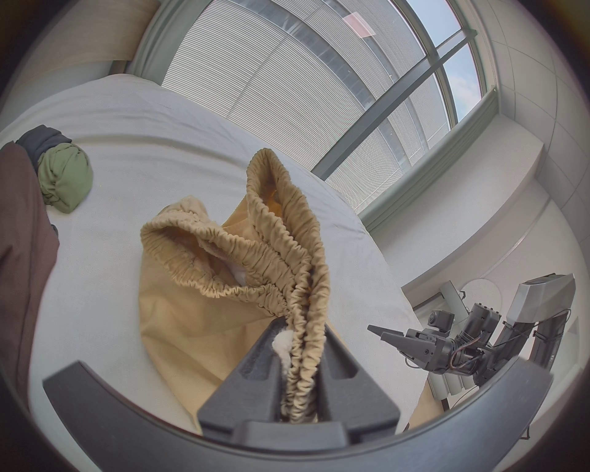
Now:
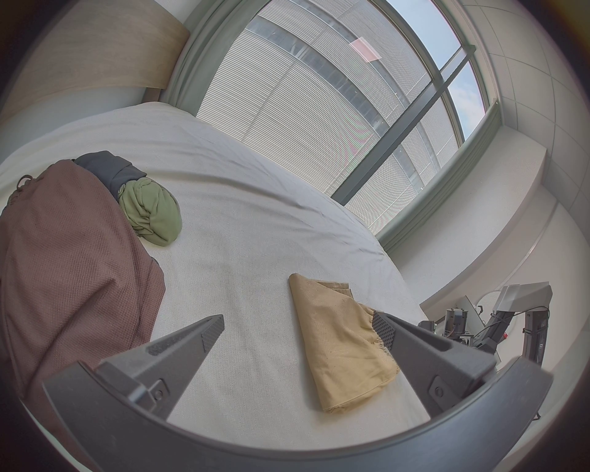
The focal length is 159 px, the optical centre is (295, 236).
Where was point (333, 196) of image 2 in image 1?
[313, 171]
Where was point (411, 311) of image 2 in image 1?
[391, 294]
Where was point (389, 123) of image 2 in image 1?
[376, 96]
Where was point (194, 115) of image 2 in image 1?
[159, 84]
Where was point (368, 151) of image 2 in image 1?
[352, 123]
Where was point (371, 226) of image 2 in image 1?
[354, 205]
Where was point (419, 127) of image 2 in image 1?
[409, 102]
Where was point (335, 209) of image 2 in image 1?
[312, 182]
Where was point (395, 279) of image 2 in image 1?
[376, 261]
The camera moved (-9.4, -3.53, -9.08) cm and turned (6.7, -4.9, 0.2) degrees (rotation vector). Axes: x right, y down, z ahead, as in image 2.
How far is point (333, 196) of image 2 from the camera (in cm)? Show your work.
Match in image 1: (313, 171)
Lens distortion: small
With the camera's turn undone = (313, 171) rotated by (-6.7, 4.9, -0.2) degrees = (326, 191)
Parallax in x = 326 - 333 = -7 px, too small to triangulate
Depth by eye ≈ 149.4 cm
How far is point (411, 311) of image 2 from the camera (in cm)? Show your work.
Match in image 1: (391, 294)
Lens distortion: too large to triangulate
Depth by eye ≈ 67.1 cm
